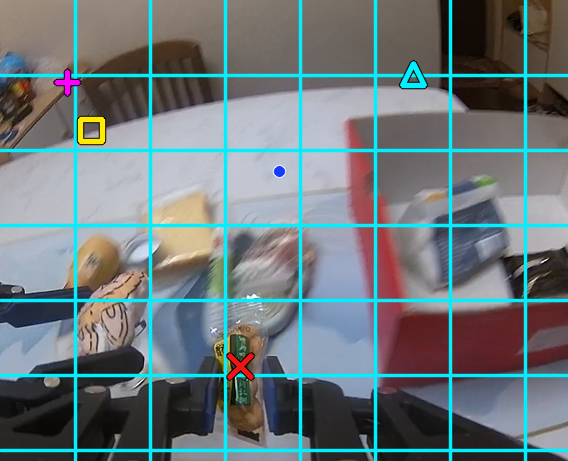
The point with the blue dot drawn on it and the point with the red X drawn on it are 35.0 centimeters apart.
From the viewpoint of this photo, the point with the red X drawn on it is 13.7 centimeters away.
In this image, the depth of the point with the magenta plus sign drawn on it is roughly 104.7 centimeters.
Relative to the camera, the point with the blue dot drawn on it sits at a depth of 46.2 centimeters.
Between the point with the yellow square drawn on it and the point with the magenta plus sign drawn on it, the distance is 20.6 centimeters.
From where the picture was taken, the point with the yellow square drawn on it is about 114.6 centimeters away.
